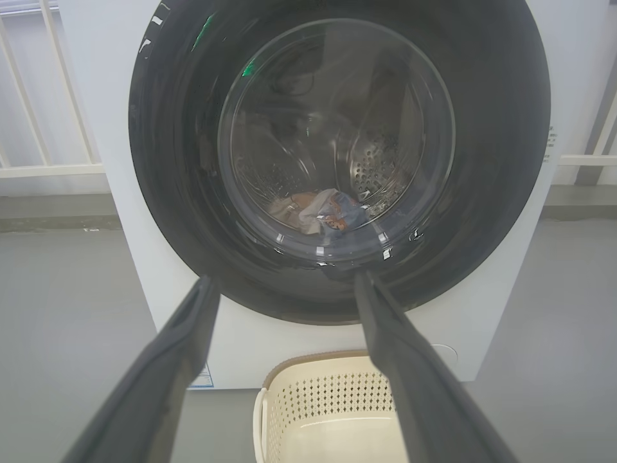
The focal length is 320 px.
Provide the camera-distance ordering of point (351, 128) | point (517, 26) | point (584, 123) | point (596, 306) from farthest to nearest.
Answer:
1. point (584, 123)
2. point (596, 306)
3. point (351, 128)
4. point (517, 26)

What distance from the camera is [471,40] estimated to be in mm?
352

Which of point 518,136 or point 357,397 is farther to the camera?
point 357,397

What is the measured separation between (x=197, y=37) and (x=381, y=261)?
1.240 ft

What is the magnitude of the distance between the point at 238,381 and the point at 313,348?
17.6 cm

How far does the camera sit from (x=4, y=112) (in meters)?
1.05

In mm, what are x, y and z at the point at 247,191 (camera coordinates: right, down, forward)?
(-92, -58, 469)

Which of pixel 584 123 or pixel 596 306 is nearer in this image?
pixel 596 306

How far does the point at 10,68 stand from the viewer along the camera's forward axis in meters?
0.98

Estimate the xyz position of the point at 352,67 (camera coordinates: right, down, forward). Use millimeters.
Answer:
(55, -206, 405)

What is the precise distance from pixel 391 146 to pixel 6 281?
1.13 m

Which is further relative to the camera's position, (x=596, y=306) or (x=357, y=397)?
(x=596, y=306)

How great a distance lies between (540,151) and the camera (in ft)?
1.27

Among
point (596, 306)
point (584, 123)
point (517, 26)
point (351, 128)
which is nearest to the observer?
point (517, 26)

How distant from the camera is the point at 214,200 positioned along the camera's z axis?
1.476ft

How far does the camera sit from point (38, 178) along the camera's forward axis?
3.945 feet

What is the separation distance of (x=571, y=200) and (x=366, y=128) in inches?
58.70

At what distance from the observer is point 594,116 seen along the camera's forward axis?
131.2 centimetres

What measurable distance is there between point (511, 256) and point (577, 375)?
1.606ft

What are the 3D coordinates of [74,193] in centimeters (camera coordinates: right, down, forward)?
(-96.0, -15.8, 124.5)

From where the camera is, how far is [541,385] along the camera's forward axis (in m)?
0.68

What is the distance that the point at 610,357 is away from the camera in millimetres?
763

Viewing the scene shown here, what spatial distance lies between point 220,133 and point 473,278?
435 millimetres
